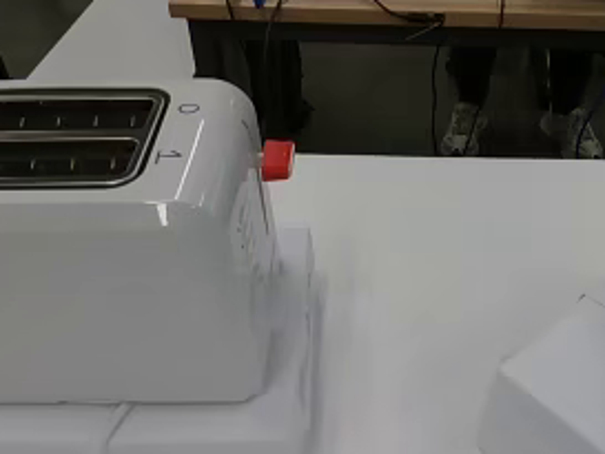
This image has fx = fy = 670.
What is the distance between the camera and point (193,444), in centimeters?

It's about 47.1 cm away.

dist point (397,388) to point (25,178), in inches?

Straight line: 12.7 in.

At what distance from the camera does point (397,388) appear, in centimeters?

Maybe 54.7 cm.

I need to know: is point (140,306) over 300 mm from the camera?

Yes

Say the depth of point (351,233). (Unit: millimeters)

I'd say 681 mm.

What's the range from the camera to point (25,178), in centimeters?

Somewhere near 39.8 cm.

